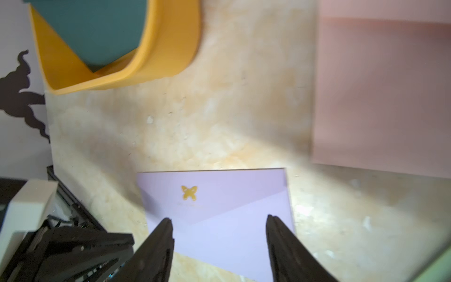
Asked to hand over the left-hand one of the two as seen in the picture, which would you give, the pink envelope at (382, 122) or the lilac envelope at (219, 223)?
(1) the lilac envelope
(2) the pink envelope
Answer:
1
If a function returns true when its first argument is farther from the camera, does `check(the lilac envelope at (219, 223), the pink envelope at (382, 122))` return true?
(1) yes
(2) no
Answer:
1
If this photo were flipped horizontally, which side would the pink envelope at (382, 122) be on, right or left?
(1) right
(2) left
Answer:
2
If the photo is cropped starting at the upper edge, would the lilac envelope at (219, 223) be removed before the pink envelope at (382, 122)?
(1) no
(2) yes
Answer:
1
Which is nearer to bumping into the top border of the picture: the lilac envelope at (219, 223) or the pink envelope at (382, 122)?
(1) the pink envelope
(2) the lilac envelope
Answer:
1
Would the lilac envelope at (219, 223) need a longer hook than the pink envelope at (382, 122) to pull it in to the camera?
(1) yes
(2) no
Answer:
1
